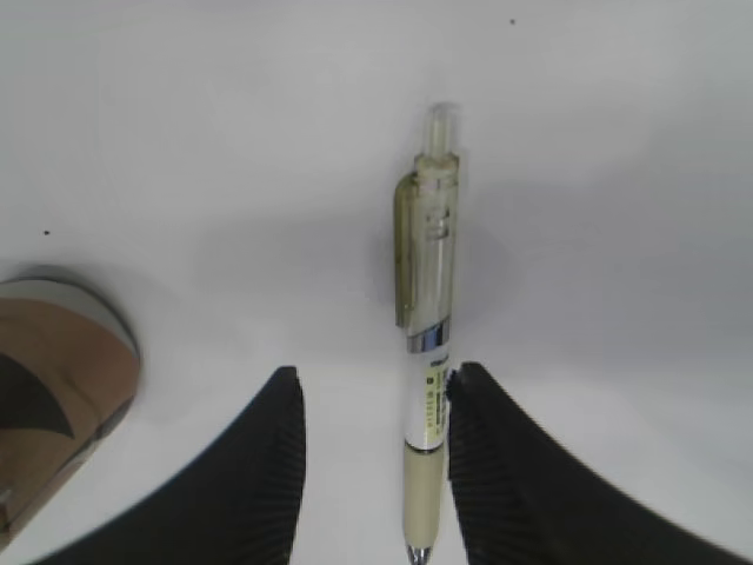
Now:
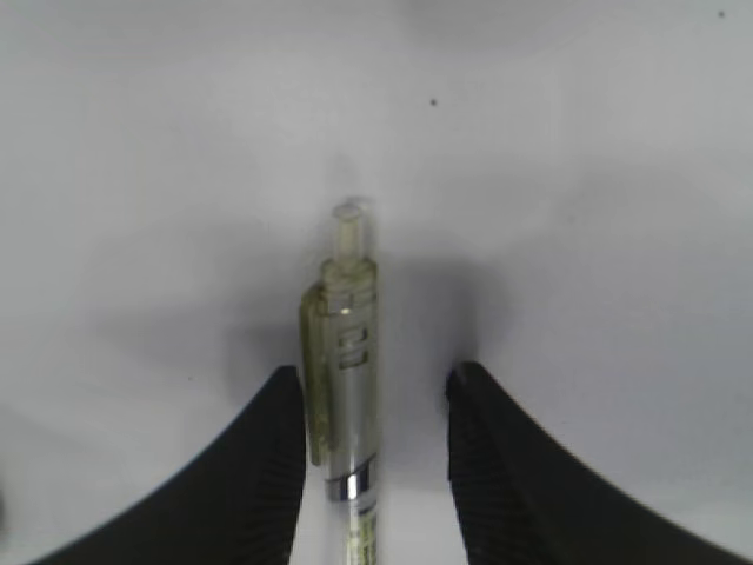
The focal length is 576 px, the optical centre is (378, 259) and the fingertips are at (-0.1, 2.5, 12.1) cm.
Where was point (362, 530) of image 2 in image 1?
[436, 378]
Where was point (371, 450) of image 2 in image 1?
[445, 313]
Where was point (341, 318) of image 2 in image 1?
[429, 198]
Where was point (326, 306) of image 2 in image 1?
[417, 189]
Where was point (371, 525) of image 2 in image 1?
[443, 374]
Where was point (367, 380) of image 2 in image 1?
[447, 252]
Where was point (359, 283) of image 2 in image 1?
[445, 170]
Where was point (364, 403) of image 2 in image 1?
[442, 272]
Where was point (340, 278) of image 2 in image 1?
[430, 166]
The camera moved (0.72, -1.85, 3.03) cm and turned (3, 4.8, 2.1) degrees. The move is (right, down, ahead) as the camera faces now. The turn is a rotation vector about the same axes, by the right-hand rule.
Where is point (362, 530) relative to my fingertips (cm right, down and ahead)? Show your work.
Same point in image 1: (436, 378)
Lens distortion: small
Corrected for the turn = (436, 378) rotated by (-3, -4.8, -2.1) degrees = (393, 408)
Parallax in y = 408 - 530 = -122 px
Pixels from centre = 408 - 259 = 149 px
Depth = (focal length × move down - pixels from centre × move ahead) / parallax = (576 × (-1.85) - 149 × 3.03) / (-122) = (-1065.6 - 451.47) / (-122) = -1517.07 / (-122) = 12.4 cm
Right of the camera = (x - centre x) × depth / focal length = (362 - 378) × 12.4 / 576 = -0.3 cm
Down from the camera = (y - centre y) × depth / focal length = (530 - 259) × 12.4 / 576 = 5.8 cm
From the fingertips = (right, down, depth) - fingertips = (-0.3, 5.8, 12.4) - (-0.1, 2.5, 12.1) = (-0.2, 3.3, 0.3) cm
Is that point where the fingertips would close? no
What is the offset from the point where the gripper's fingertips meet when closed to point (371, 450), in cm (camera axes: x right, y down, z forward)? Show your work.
Same point in image 1: (445, 313)
Lens distortion: small
Corrected for the turn = (445, 313) rotated by (-3, -4.8, -2.1) degrees = (399, 342)
Parallax in y = 342 - 450 = -108 px
Pixels from centre = 342 - 259 = 83 px
Depth = (focal length × move down - pixels from centre × move ahead) / parallax = (576 × (-1.85) - 83 × 3.03) / (-108) = (-1065.6 - 251.49) / (-108) = -1317.09 / (-108) = 12.2 cm
Right of the camera = (x - centre x) × depth / focal length = (371 - 378) × 12.2 / 576 = -0.1 cm
Down from the camera = (y - centre y) × depth / focal length = (450 - 259) × 12.2 / 576 = 4.0 cm
From the fingertips = (right, down, depth) - fingertips = (-0.1, 4.0, 12.2) - (-0.1, 2.5, 12.1) = (0.0, 1.5, 0.1) cm
Is that point where the fingertips would close? maybe
